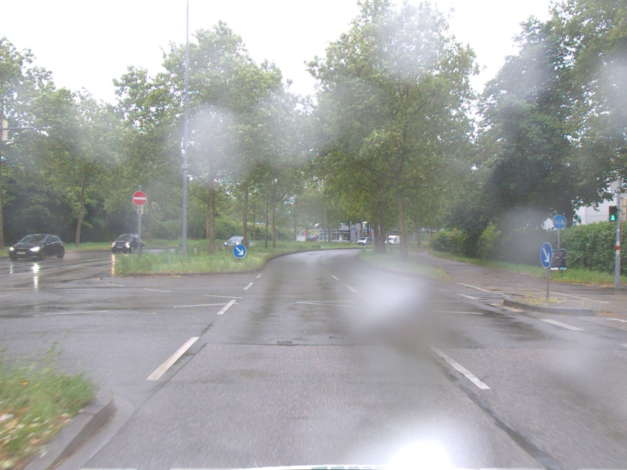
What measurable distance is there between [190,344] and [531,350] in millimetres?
4748

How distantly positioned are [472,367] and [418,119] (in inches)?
1183

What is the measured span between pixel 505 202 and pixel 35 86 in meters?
31.2

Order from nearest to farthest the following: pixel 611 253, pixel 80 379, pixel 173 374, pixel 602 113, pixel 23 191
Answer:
pixel 80 379, pixel 173 374, pixel 611 253, pixel 602 113, pixel 23 191

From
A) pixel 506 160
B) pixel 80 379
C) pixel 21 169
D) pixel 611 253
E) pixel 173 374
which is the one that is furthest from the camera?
pixel 21 169

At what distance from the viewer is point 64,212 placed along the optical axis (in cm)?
5987

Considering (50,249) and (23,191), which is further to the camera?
(23,191)

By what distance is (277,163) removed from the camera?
137 ft

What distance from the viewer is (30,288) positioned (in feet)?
63.7

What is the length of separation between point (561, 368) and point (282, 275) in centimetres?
2075

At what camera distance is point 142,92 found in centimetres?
3601

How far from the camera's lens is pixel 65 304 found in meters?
14.3

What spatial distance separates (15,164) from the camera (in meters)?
44.5

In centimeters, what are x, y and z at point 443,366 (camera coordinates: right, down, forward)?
(162, 156, 786)

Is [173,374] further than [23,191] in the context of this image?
No

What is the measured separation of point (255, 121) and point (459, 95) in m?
13.1

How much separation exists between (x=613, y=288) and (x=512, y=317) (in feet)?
39.5

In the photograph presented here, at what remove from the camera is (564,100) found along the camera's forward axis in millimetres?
46114

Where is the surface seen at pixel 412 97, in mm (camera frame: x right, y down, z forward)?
(5216, -6941, 33273)

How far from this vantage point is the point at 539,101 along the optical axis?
4054 cm

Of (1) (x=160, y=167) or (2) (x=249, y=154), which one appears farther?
(2) (x=249, y=154)

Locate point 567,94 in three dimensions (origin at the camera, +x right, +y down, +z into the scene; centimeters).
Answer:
(1570, -826, 3875)

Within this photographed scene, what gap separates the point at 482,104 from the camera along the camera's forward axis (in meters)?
42.9
